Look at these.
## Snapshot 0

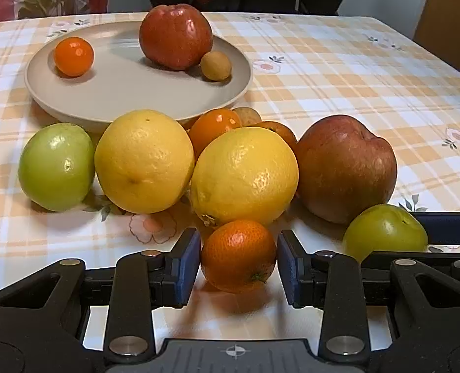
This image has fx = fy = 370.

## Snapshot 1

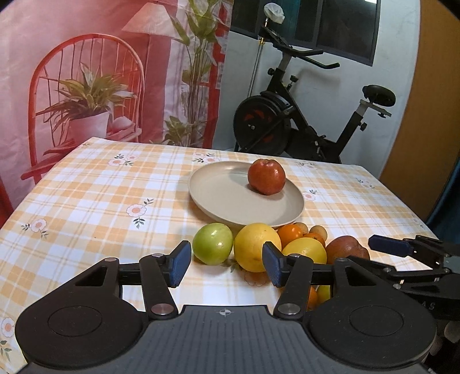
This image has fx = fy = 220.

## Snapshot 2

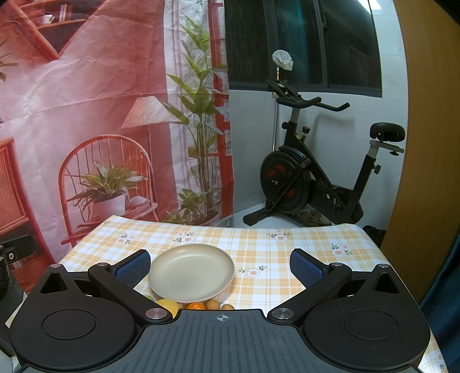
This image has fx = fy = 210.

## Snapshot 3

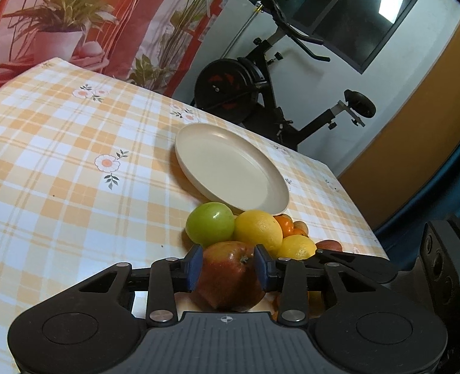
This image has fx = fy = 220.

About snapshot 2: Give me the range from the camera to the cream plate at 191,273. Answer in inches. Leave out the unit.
18.7
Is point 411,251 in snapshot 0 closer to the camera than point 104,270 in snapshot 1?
No
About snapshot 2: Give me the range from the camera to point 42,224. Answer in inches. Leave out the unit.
23.0
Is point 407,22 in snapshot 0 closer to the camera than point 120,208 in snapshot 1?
No
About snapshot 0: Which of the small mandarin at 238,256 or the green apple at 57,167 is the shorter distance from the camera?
small mandarin
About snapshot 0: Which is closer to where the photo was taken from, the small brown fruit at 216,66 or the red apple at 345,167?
red apple
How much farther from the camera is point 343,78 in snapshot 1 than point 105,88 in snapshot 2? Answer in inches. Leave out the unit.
20.6
